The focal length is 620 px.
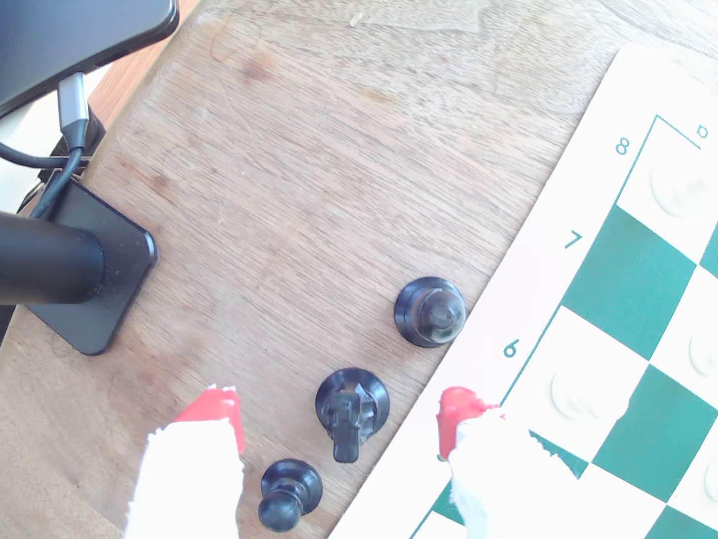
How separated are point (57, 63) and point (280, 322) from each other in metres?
0.123

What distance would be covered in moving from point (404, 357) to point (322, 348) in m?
0.024

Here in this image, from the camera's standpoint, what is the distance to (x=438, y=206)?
0.181 m

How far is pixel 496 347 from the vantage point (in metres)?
0.178

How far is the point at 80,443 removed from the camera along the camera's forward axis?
7.23 inches

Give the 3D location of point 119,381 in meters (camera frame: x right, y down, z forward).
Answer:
(-0.078, 0.036, 0.184)

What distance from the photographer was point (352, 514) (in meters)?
0.177

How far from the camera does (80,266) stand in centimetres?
16.5

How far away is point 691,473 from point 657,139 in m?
0.115

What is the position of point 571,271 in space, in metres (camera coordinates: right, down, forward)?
(0.064, 0.000, 0.178)

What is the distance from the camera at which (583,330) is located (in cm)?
17.7

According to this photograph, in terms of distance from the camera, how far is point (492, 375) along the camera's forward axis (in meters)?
0.178

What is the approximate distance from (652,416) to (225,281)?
142 mm

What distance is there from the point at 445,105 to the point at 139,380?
129 mm

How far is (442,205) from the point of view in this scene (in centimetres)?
18.1

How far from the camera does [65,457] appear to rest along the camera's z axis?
0.184 meters

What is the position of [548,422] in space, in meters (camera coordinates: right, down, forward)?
(0.058, 0.047, 0.176)

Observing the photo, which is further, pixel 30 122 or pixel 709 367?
pixel 30 122

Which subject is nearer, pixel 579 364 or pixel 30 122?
pixel 579 364

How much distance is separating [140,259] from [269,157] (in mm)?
51
